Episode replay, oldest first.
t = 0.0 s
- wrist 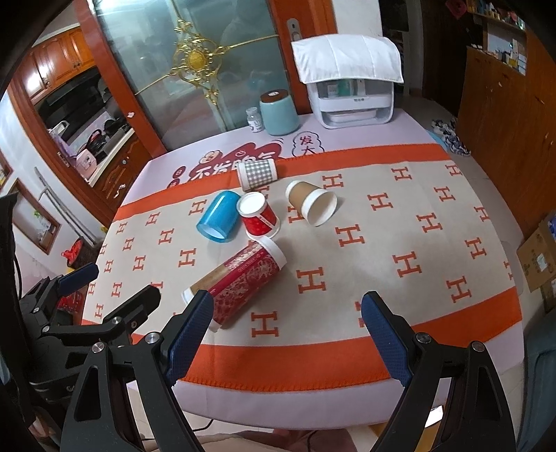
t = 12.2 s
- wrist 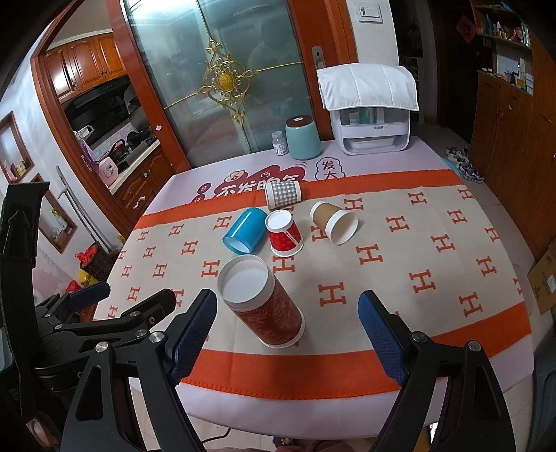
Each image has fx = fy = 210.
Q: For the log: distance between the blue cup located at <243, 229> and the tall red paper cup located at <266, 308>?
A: 25.1 cm
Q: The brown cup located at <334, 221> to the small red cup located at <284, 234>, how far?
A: 9.9 cm
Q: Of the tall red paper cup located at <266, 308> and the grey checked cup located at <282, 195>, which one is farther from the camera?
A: the grey checked cup
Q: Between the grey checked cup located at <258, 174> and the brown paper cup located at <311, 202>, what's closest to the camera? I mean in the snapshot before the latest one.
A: the brown paper cup
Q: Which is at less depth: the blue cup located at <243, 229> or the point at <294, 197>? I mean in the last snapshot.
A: the blue cup located at <243, 229>
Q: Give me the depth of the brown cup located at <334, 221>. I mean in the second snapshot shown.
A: 40.3 cm
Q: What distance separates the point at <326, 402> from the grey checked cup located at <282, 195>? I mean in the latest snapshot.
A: 45.5 cm
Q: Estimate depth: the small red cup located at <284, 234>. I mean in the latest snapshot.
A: 41.5 cm
